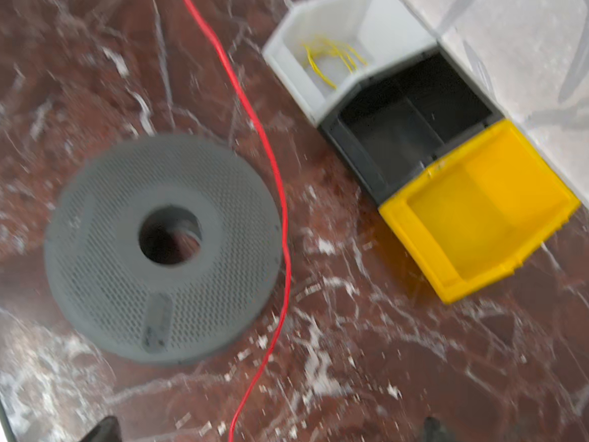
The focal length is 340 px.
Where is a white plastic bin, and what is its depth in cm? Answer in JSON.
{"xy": [356, 15], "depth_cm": 48.1}
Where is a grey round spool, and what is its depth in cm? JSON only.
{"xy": [162, 314], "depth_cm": 27.5}
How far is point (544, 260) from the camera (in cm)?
43.7
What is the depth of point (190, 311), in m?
0.28
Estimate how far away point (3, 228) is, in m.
0.34
